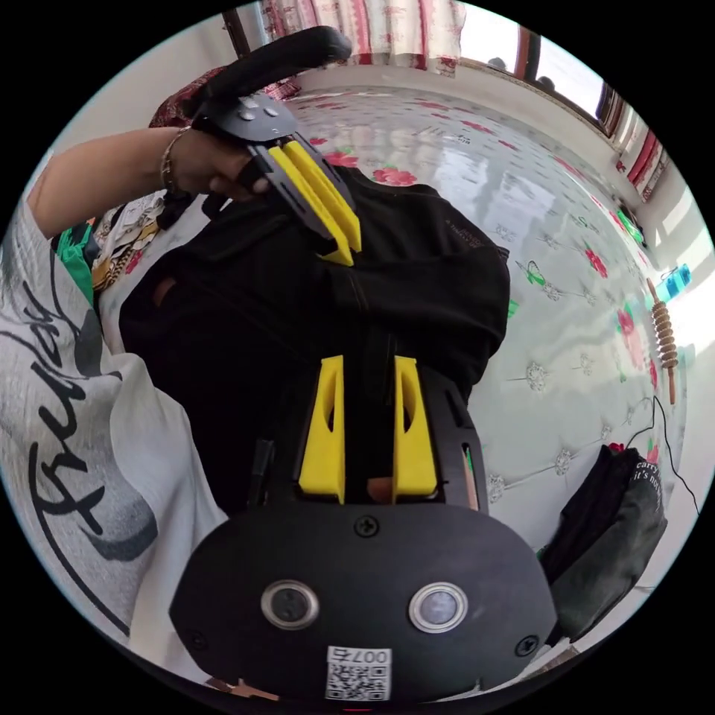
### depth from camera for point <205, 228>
About 27.7 cm.

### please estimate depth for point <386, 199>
Maybe 27.4 cm.

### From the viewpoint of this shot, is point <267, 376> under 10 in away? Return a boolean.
true

